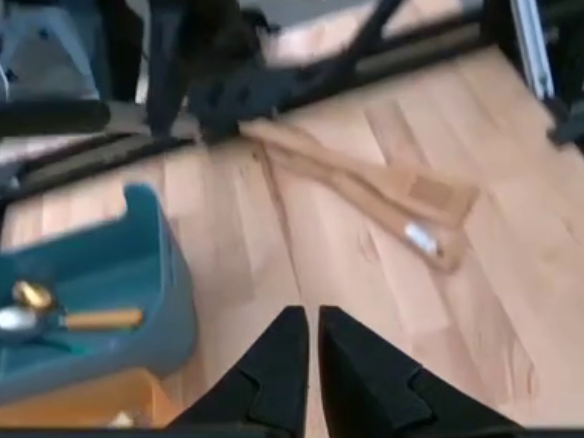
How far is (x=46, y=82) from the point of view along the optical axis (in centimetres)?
249.1

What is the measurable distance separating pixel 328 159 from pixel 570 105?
43.1 cm

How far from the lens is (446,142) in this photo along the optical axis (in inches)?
23.93

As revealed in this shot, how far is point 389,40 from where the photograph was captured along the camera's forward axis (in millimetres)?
710

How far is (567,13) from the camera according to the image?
2.187ft

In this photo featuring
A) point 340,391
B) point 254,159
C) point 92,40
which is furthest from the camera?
point 254,159

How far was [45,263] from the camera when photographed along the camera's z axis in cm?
56.7

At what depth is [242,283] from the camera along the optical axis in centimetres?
54.9

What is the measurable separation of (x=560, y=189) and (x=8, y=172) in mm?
730

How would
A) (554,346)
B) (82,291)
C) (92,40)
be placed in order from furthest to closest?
(82,291) > (554,346) > (92,40)

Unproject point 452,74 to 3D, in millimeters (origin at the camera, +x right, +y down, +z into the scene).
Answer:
(210, -189, 673)

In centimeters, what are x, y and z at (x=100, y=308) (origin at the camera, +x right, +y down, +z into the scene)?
(-22.5, 10.4, 56.7)

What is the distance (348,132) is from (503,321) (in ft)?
0.996

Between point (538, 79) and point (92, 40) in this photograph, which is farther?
point (538, 79)

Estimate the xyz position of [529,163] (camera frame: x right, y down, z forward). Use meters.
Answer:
(0.262, -0.061, 0.565)

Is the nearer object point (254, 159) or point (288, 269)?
point (288, 269)

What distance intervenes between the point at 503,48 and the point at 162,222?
0.504 metres

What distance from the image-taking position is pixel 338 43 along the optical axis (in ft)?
2.477

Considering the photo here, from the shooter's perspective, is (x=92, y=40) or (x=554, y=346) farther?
(x=554, y=346)

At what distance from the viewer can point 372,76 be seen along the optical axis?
689 millimetres

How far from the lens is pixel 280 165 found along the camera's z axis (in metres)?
0.642

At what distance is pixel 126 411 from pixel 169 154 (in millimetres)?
359

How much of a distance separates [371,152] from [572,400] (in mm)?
340
